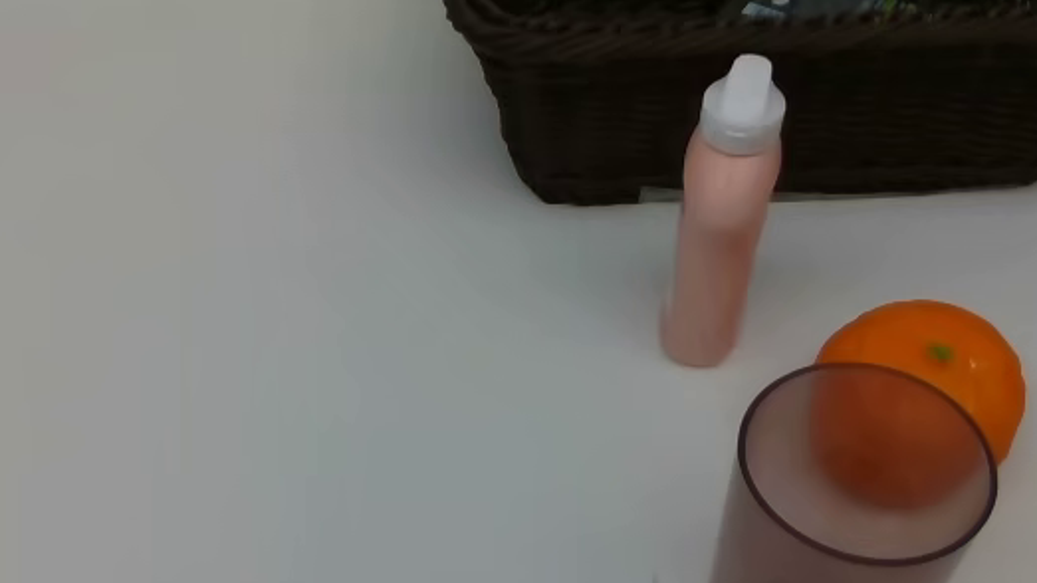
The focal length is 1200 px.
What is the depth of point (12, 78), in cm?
58.9
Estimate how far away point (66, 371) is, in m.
0.484
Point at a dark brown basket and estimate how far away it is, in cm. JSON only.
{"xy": [972, 90], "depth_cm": 48.4}
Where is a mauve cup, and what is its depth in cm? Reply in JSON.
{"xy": [861, 492], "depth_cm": 37.9}
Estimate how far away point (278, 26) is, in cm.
61.3
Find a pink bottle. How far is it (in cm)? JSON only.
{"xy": [734, 149], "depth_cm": 41.2}
